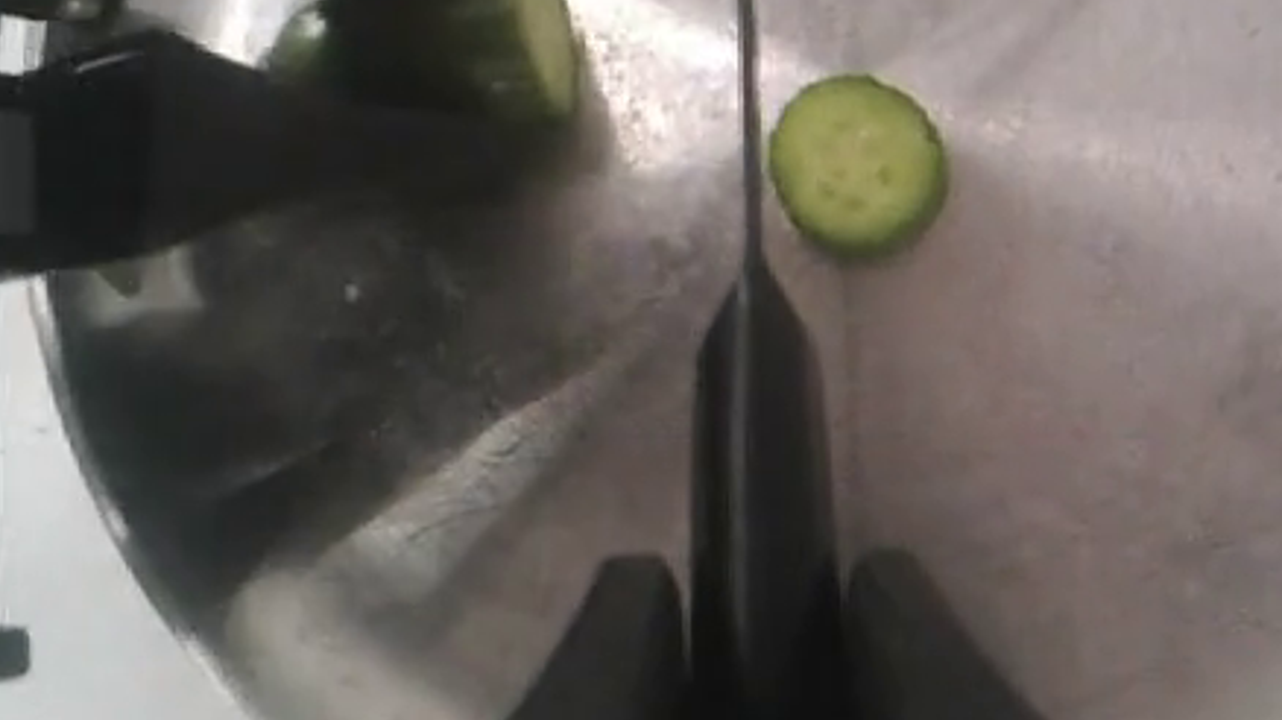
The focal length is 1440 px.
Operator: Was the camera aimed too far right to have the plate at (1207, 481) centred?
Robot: no
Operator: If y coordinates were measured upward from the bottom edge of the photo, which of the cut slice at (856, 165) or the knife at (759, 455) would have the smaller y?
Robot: the knife
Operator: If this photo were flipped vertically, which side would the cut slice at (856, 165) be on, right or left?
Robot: right
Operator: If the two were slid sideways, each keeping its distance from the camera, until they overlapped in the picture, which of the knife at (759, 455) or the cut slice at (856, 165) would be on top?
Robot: the knife
